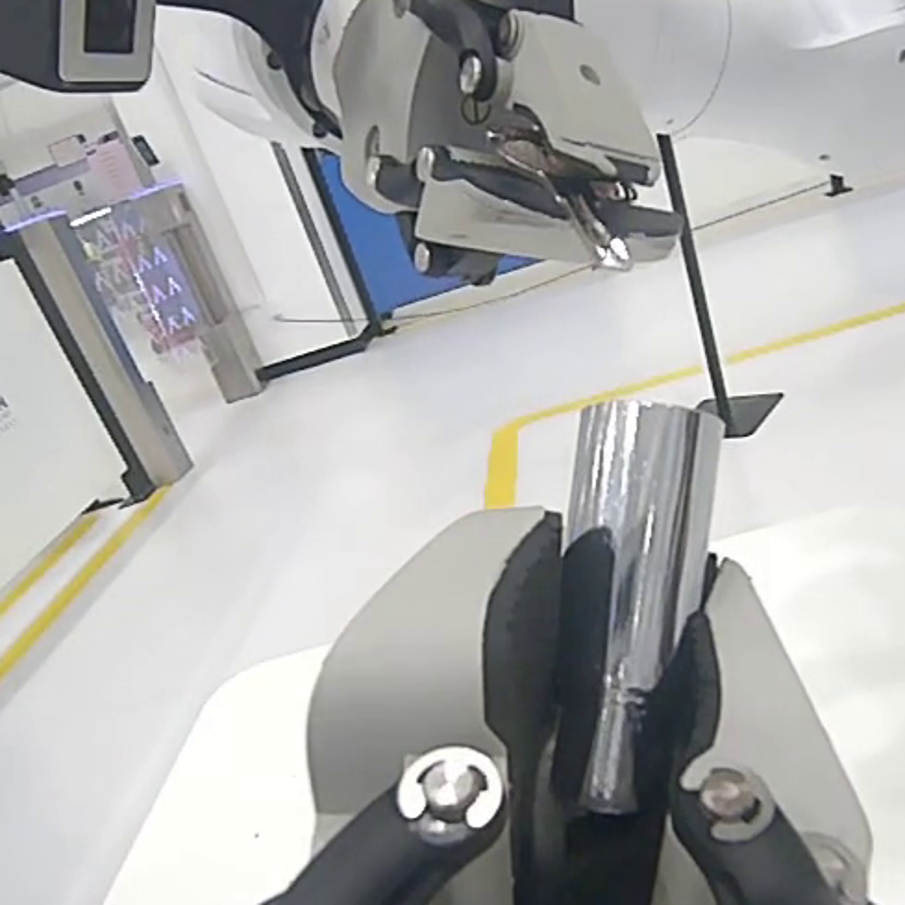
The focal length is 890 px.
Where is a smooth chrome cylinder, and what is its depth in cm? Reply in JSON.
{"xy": [644, 463], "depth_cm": 11.0}
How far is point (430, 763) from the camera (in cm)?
8.3
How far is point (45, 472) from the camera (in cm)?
329.9
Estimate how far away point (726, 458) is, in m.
2.447
